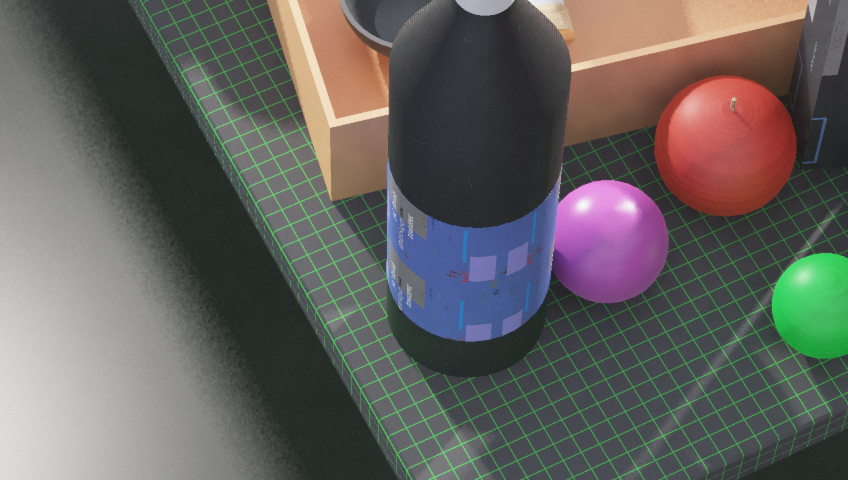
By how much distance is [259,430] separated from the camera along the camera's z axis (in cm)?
249.6

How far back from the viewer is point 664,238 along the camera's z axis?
158.9cm

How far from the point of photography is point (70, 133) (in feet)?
8.688

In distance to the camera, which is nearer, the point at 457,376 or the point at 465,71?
the point at 465,71

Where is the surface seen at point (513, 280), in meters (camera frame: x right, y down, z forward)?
(0.046, 0.021, 1.518)

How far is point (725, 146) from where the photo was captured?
1596 mm

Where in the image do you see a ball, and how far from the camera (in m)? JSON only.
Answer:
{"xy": [814, 305], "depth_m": 1.563}

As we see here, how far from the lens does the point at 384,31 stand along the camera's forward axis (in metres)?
1.705

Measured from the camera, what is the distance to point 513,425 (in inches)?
62.27

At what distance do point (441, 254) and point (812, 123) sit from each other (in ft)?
0.841

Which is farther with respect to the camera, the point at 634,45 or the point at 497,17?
the point at 634,45

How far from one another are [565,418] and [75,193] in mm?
1109

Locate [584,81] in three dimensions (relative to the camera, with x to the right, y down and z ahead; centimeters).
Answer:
(8.8, -8.7, 162.2)

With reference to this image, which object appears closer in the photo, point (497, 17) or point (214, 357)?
point (497, 17)

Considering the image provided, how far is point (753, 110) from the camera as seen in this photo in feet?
5.263

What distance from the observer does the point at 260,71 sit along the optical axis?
1698 mm

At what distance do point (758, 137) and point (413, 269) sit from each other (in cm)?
21.4

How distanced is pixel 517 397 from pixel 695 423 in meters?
0.097
